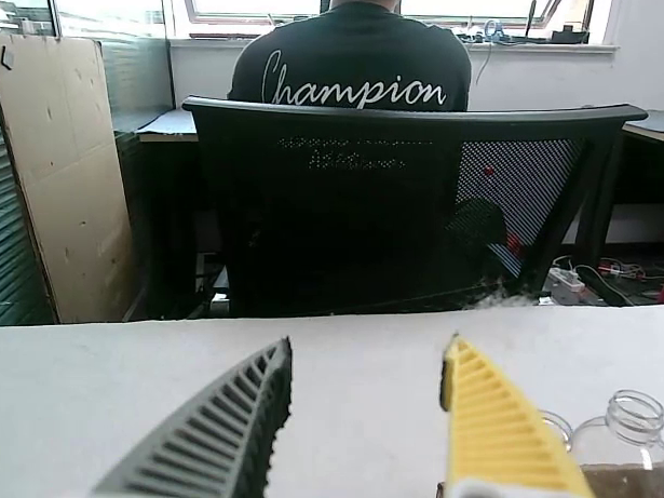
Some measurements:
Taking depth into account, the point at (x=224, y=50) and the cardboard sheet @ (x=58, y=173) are 1.03 meters apart.
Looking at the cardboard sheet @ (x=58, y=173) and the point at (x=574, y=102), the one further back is the point at (x=574, y=102).
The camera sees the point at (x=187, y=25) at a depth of 2.01 meters.
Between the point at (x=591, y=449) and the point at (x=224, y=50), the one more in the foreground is the point at (x=591, y=449).
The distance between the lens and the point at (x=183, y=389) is 0.37 meters.
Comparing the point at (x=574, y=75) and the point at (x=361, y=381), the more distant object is the point at (x=574, y=75).
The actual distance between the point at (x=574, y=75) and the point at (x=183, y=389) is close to 2.12 meters.
